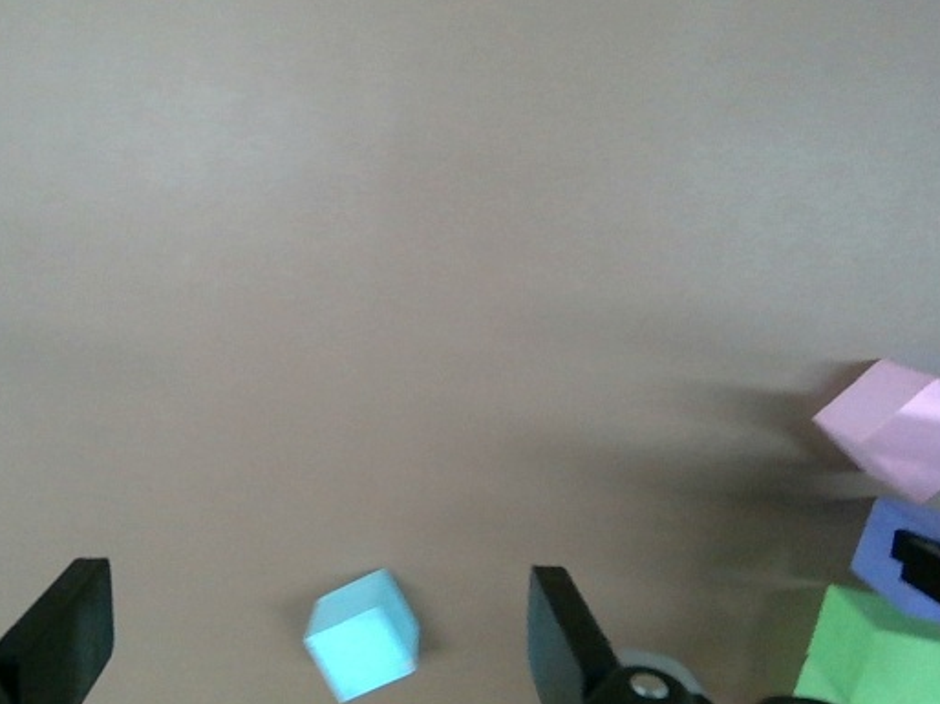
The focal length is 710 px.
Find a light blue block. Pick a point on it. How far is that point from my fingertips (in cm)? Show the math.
Where the fingertips would meet: at (321, 601), depth ≈ 16.4 cm
Light blue block: at (364, 635), depth ≈ 51.5 cm
Forward = object depth − fingertip depth = 51.5 − 16.4 = 35.1 cm
Right of the fingertips ≈ 0.9 cm
Down from the fingertips ≈ 15.8 cm
Distance = √(forward² + right² + down²) = √(35.1² + 0.9² + 15.8²) = 38.5 cm
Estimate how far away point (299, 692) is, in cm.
59.9
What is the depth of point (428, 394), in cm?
54.6
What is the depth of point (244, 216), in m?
0.536
